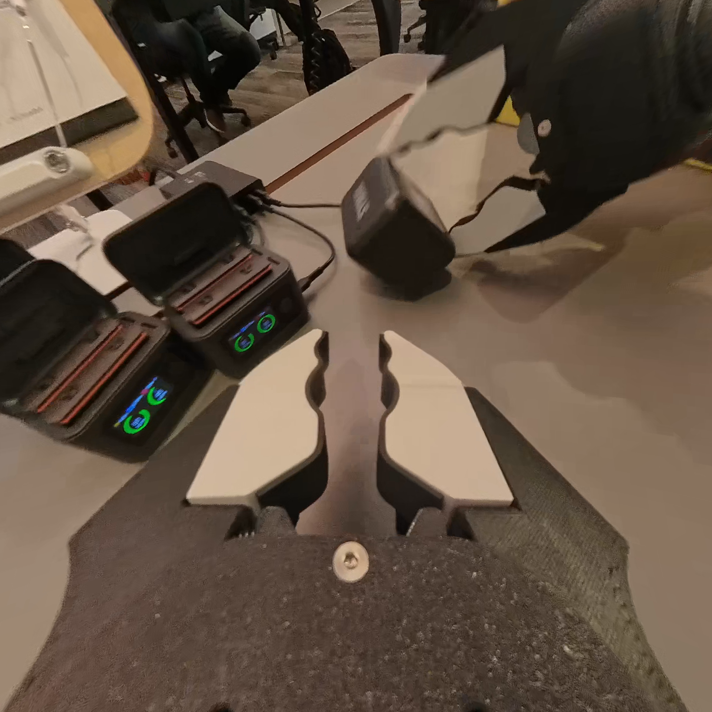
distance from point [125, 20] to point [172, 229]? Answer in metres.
Best guess: 1.809 metres.
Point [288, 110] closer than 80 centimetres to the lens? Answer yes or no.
yes
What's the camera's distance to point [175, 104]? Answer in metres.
2.878 metres, roughly.
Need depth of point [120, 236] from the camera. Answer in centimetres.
15.5 centimetres or so.
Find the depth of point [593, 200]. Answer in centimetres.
Its depth is about 15.4 centimetres.
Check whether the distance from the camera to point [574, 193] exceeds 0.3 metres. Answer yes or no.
no
